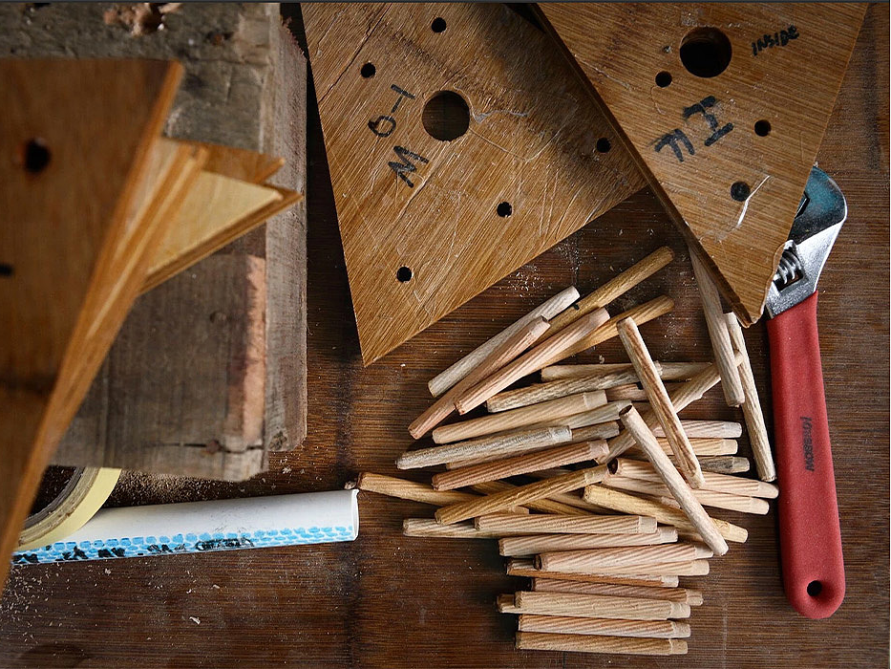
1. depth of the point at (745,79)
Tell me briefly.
Roughly 37.1 centimetres from the viewpoint.
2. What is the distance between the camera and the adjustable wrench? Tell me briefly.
Looks like 39.7 centimetres.
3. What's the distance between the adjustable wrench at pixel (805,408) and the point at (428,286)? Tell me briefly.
Roughly 17.5 centimetres.
